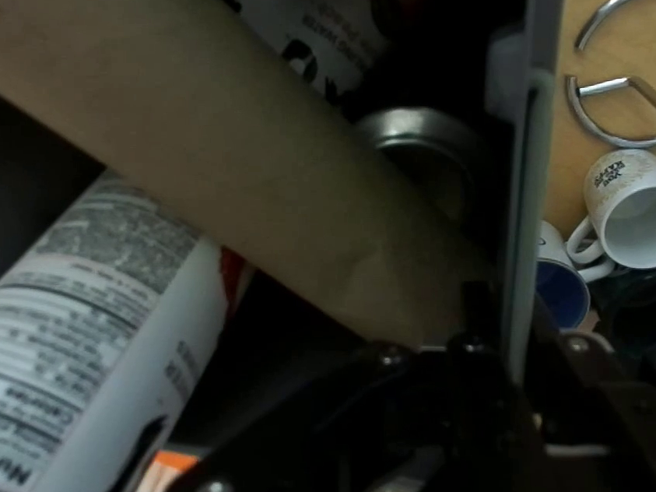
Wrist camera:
Seen from the camera, the cardboard tube at (237, 170) lies at a depth of 134mm.
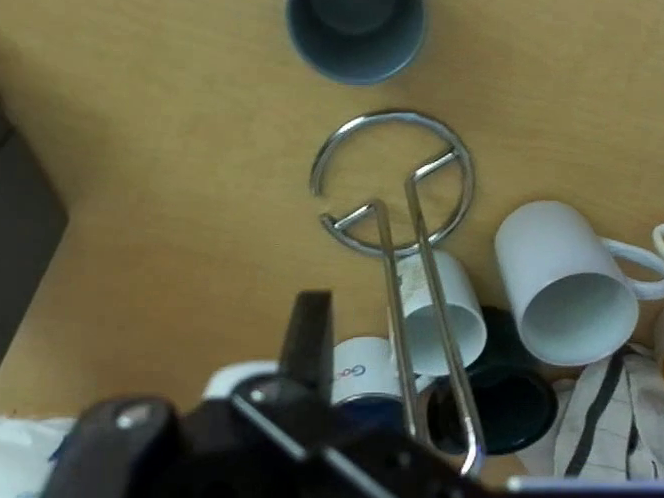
Seen from the camera, the stand at (432, 274) lies at a depth of 530mm.
